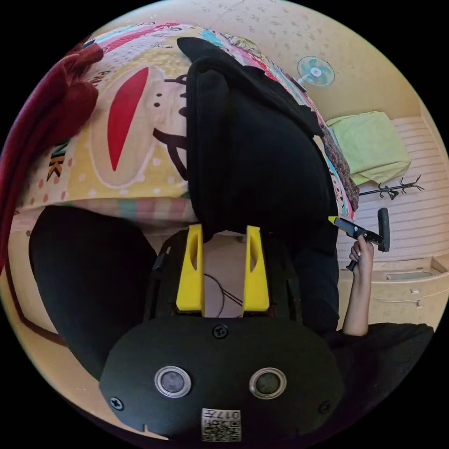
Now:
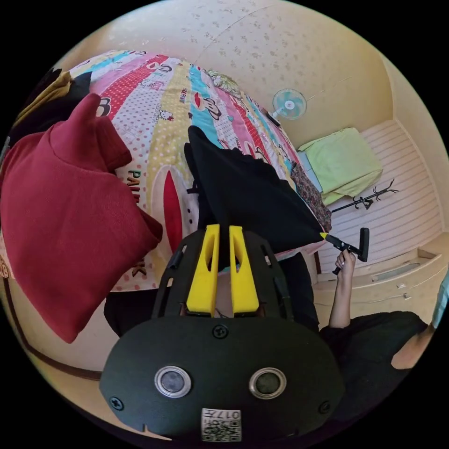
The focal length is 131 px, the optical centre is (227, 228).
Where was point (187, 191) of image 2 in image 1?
[166, 79]
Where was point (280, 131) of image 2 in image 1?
[306, 97]
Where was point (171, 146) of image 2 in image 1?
[162, 56]
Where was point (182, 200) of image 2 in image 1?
[153, 83]
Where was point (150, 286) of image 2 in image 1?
[59, 195]
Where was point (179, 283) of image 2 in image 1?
on the gripper
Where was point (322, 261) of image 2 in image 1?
[338, 248]
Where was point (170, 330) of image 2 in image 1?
on the gripper
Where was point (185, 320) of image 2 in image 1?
on the gripper
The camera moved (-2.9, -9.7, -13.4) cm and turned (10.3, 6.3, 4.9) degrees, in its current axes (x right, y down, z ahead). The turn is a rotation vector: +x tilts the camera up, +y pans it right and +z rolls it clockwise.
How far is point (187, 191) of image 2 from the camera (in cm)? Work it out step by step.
Match in image 1: (166, 79)
Lens distortion: too large to triangulate
Depth by eye ≈ 24.7 cm
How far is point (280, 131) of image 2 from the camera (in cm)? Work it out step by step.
Match in image 1: (306, 97)
Lens distortion: too large to triangulate
Depth by eye ≈ 114.7 cm
